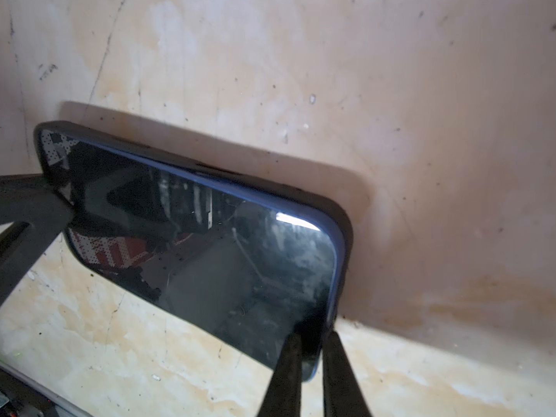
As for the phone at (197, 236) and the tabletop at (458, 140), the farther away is the phone.
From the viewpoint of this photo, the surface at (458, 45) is 0.06 metres away.
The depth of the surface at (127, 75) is 0.11 metres.
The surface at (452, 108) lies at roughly 0.06 metres from the camera.
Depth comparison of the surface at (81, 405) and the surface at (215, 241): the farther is the surface at (81, 405).
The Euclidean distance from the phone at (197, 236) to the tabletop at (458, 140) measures 0.09 metres.
